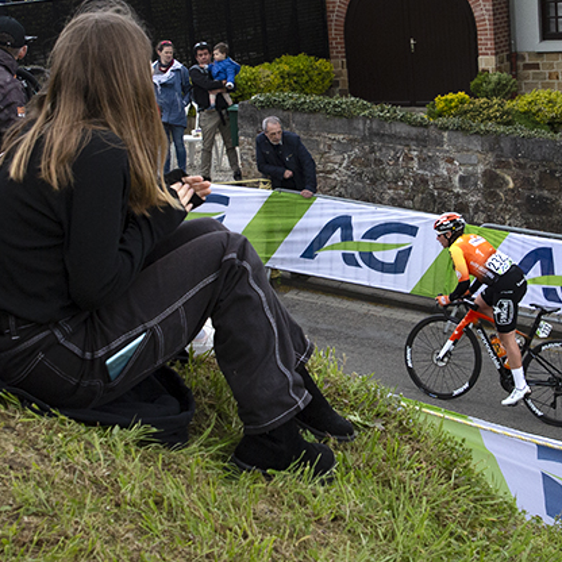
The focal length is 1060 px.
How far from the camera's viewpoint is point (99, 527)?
3.37 metres

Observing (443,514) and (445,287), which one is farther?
(445,287)

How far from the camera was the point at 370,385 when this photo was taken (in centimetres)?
515

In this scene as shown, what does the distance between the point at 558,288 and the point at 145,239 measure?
8801 mm

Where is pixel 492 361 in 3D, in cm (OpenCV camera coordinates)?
(225, 86, 1130)

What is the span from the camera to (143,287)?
147 inches

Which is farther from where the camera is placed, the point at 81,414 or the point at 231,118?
the point at 231,118

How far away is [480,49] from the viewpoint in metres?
23.4

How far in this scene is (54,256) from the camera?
3.61 meters

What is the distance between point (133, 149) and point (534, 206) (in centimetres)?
1089

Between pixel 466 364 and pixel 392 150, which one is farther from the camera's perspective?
pixel 392 150

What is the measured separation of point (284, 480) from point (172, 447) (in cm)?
44

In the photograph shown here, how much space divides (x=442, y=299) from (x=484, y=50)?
46.7 feet

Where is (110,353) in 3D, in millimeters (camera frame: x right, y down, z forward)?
(-593, 251, 3682)

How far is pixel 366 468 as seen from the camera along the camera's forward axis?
4320 millimetres

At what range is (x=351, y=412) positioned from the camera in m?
4.82

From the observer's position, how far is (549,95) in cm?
1967

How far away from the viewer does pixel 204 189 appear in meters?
4.06

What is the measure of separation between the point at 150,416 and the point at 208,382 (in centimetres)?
77

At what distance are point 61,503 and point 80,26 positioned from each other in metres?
1.65

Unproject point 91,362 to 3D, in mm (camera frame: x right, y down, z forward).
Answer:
(-661, 285, 3696)

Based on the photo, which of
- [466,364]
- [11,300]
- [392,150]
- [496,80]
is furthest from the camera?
[496,80]

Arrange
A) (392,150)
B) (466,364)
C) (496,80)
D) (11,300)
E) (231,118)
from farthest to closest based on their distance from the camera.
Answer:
(496,80), (231,118), (392,150), (466,364), (11,300)
